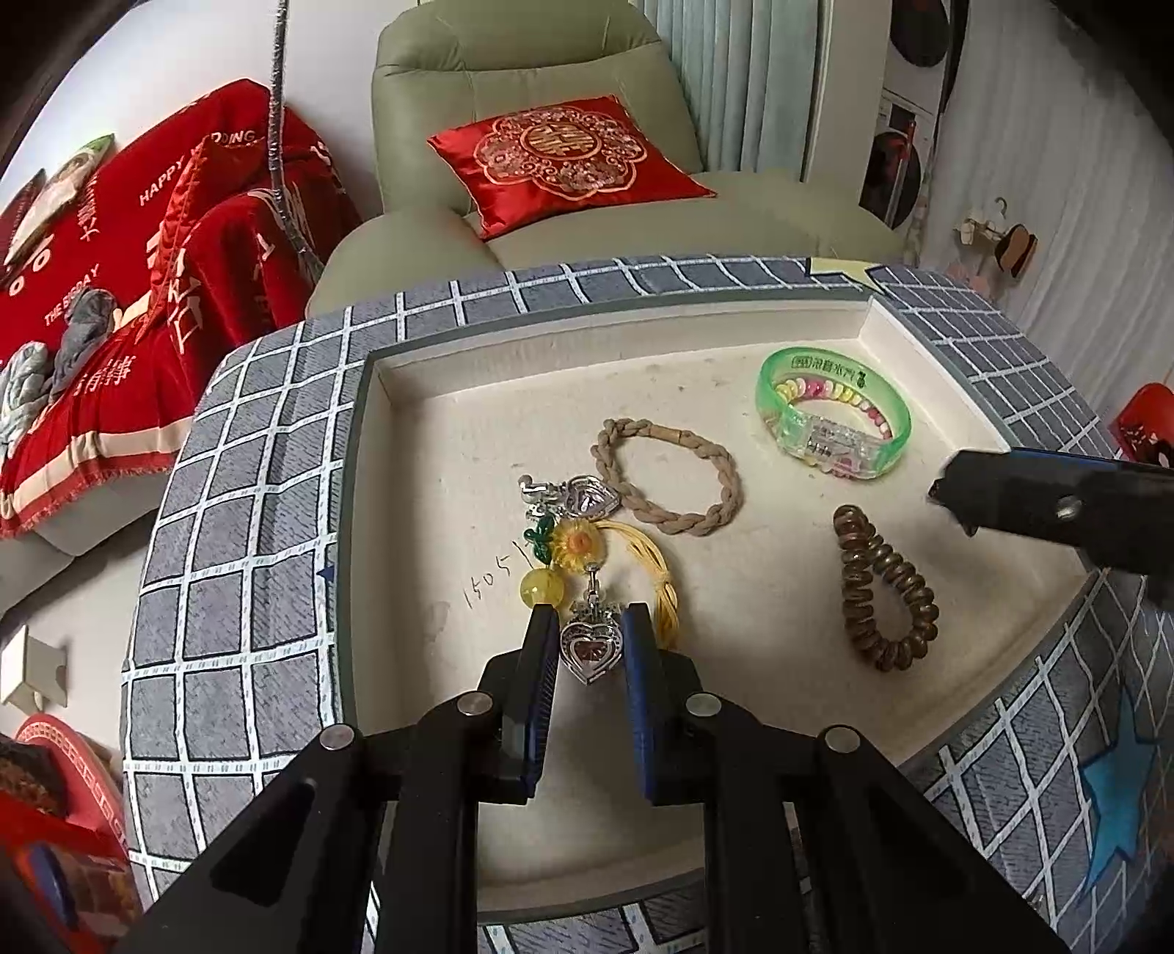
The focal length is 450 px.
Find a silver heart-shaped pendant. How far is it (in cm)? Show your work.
Pixel: (588, 647)
Endpoints: (573, 621), (610, 668)
Span in the image = √((610 - 573)² + (668 - 621)²) = 60 px
True span ≈ 1.8 cm
Distance from the camera = focal length · true span / span in the image = 450 · 1.8 / 60 = 13.5 cm
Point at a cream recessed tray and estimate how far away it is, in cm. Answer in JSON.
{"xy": [467, 415], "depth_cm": 19.7}
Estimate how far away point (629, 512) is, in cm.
16.2
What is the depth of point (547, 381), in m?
0.210
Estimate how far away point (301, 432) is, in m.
0.200
